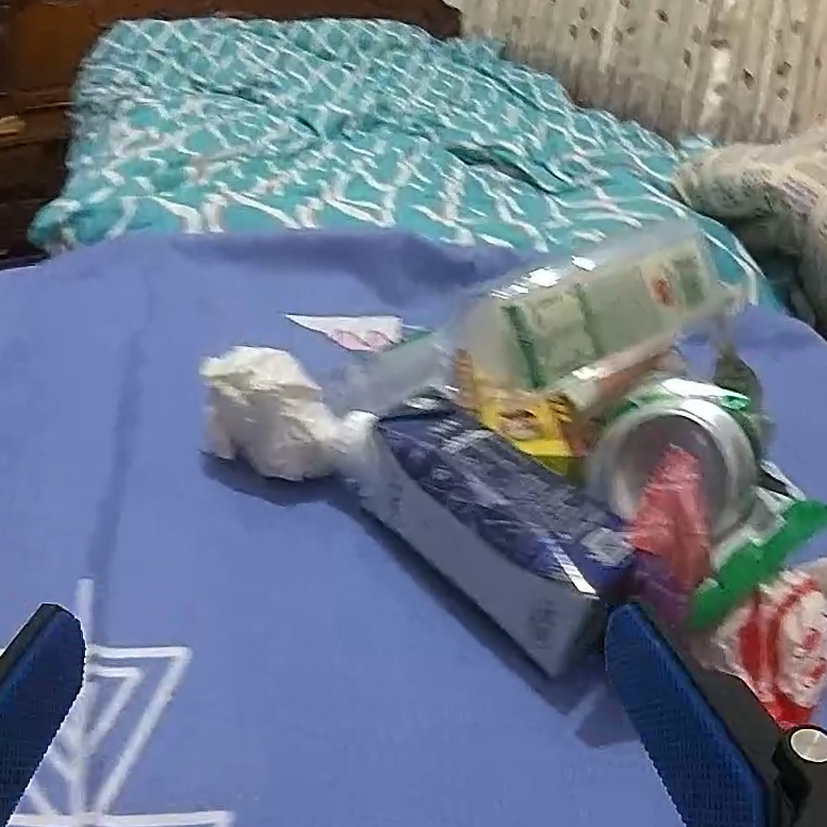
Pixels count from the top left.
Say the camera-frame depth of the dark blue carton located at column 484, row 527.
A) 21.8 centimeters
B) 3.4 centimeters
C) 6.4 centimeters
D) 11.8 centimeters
A)

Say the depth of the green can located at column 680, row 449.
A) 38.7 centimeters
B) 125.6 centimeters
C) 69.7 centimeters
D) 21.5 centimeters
D)

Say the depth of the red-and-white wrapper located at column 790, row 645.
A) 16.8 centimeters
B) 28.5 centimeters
A)

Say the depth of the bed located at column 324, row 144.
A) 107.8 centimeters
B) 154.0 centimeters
A)

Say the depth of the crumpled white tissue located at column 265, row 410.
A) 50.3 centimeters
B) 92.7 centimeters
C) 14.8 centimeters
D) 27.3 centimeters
D)

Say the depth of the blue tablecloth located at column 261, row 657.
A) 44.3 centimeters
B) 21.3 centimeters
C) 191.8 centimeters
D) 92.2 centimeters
B)

